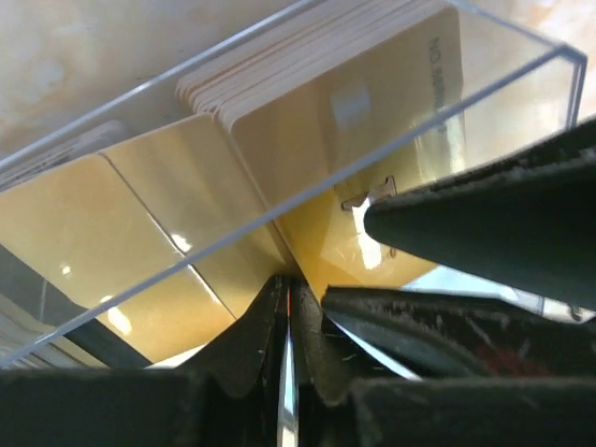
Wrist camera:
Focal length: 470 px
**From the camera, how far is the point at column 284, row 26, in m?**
0.112

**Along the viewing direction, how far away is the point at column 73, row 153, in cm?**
11.0

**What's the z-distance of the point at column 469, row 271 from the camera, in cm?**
10.7

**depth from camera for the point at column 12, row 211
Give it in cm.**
10.9

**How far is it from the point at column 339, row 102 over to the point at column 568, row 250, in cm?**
5.2

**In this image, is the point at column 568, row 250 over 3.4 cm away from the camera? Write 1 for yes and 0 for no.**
1

